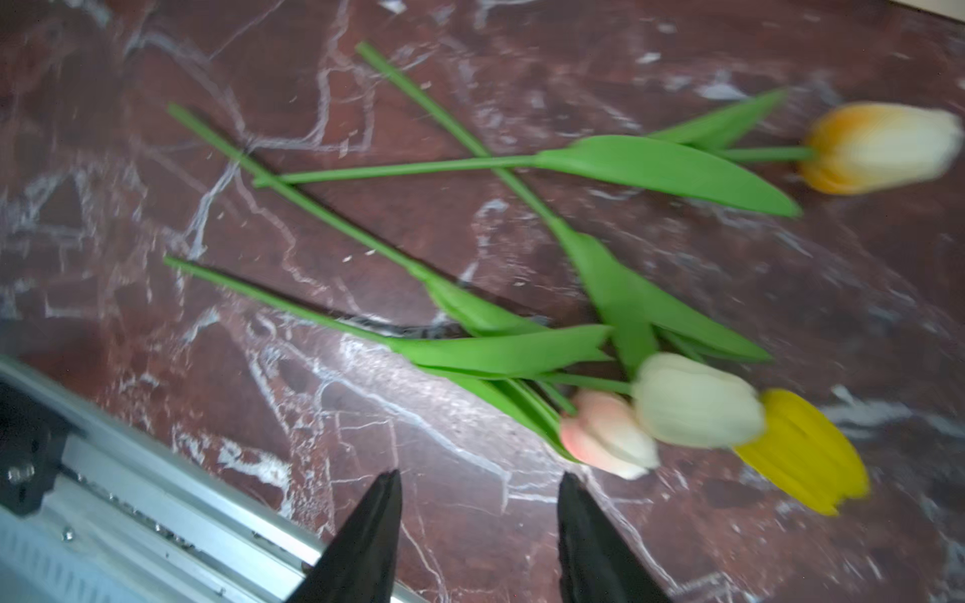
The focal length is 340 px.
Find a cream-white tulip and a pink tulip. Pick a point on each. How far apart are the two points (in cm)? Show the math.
Cream-white tulip: at (698, 407), depth ≈ 13.9 cm
Pink tulip: at (604, 438), depth ≈ 15.3 cm
Offset across the image ≈ 3.8 cm
Depth offset = 15.3 - 13.9 = 1.4 cm
Distance = sqrt(offset across the image^2 + depth offset^2) = sqrt(3.8^2 + 1.4^2) = 4.0 cm
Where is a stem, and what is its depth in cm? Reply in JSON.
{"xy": [524, 160], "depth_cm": 18.4}
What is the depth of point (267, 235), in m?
0.213
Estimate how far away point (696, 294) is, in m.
0.175
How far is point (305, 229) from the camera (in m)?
0.209
